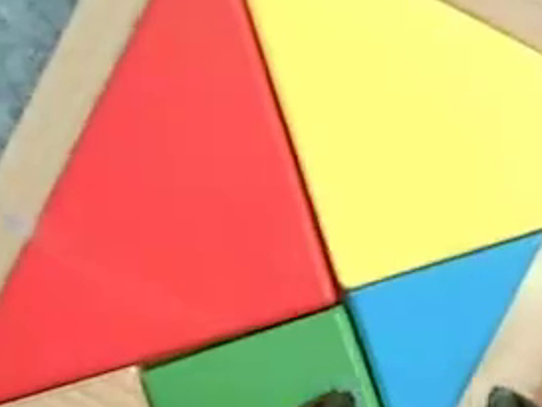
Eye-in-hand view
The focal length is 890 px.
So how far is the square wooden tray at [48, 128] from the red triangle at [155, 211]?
Somewhere around 0.9 in.
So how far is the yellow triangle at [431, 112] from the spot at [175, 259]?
Somewhere around 1.9 in.
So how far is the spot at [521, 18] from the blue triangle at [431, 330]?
Somewhere around 2.1 in.
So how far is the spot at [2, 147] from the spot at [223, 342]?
Somewhere around 2.0 in.
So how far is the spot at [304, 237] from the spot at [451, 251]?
Somewhere around 1.0 in.
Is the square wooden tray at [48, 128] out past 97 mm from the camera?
Yep
